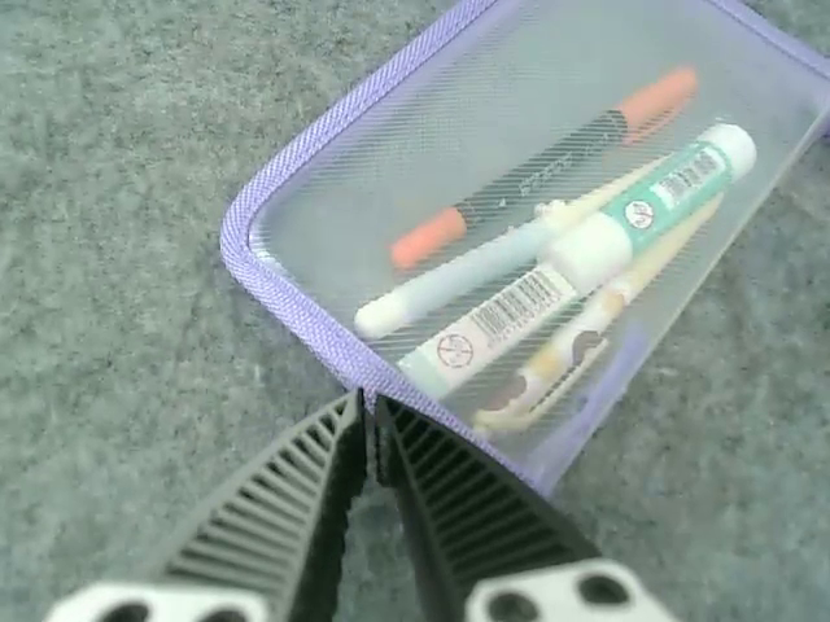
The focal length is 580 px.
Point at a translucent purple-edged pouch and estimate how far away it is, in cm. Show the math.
Pixel: (483, 239)
Opposite edges: (382, 67), (687, 300)
Size in pixels = √((687 - 382)² + (300 - 67)²) = 384 px
Physical size ≈ 13.5 cm
Distance = focal length × physical size / size in pixels = 580 × 13.5 / 384 = 20.4 cm
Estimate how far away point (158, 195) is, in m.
0.191
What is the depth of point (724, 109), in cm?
22.7
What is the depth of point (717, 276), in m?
0.208
